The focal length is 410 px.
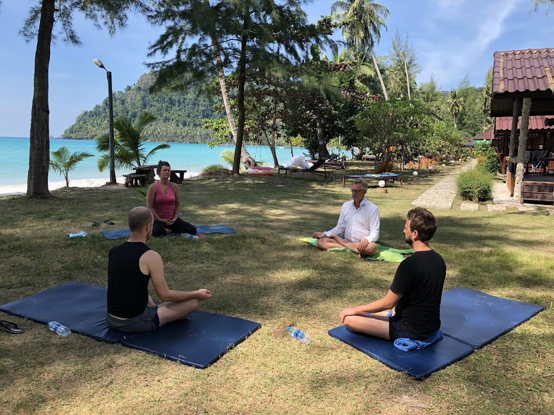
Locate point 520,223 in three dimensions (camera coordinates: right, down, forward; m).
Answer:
(4.68, 0.30, 7.86)

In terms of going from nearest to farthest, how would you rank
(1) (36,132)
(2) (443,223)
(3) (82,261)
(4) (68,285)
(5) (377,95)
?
(4) (68,285) < (3) (82,261) < (2) (443,223) < (1) (36,132) < (5) (377,95)

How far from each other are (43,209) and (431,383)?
825 centimetres

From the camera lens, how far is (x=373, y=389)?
97.9 inches

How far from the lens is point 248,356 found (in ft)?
9.41

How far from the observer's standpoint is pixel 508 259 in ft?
17.2

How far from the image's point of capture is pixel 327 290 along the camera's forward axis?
4.20 meters

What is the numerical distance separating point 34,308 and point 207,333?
5.36 feet

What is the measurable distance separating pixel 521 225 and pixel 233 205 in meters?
6.03

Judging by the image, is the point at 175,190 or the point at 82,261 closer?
the point at 82,261

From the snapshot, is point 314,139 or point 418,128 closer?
point 418,128

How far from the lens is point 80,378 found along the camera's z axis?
2.56 meters

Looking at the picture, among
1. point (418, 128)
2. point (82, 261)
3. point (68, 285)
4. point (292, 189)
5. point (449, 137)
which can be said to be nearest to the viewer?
point (68, 285)

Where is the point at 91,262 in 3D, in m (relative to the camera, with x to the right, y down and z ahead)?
(-2.25, 0.67, 4.95)

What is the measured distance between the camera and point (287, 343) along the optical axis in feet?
10.1

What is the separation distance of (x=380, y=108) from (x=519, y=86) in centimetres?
813

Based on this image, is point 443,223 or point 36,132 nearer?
point 443,223

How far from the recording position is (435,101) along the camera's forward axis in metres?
58.9

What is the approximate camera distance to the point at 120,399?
236 centimetres

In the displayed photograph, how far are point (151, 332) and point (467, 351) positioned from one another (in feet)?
7.71

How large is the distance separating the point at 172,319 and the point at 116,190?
10.1m

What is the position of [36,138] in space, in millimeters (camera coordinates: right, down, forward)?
(-5671, -1620, 9633)

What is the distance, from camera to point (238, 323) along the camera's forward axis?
3.36 m
